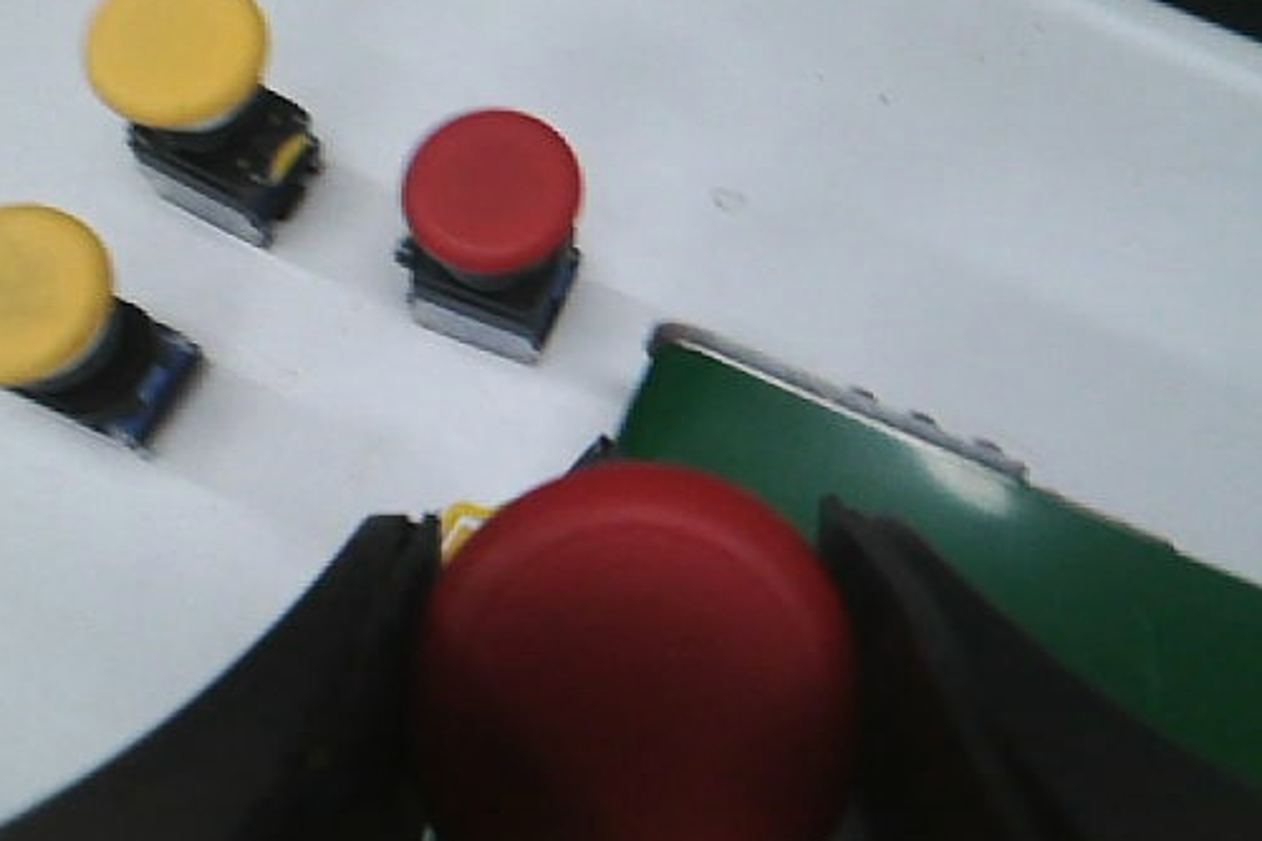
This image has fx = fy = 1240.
If a scanner read the photo column by column starting from the left, which would it reach first: the yellow button located at (11, 299) or the red button located at (495, 180)? Return JSON.
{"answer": "the yellow button"}
If this photo were flipped left to right, would the yellow button located at (11, 299) appear to the left or right of the red button located at (495, 180)? Return JSON.
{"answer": "right"}
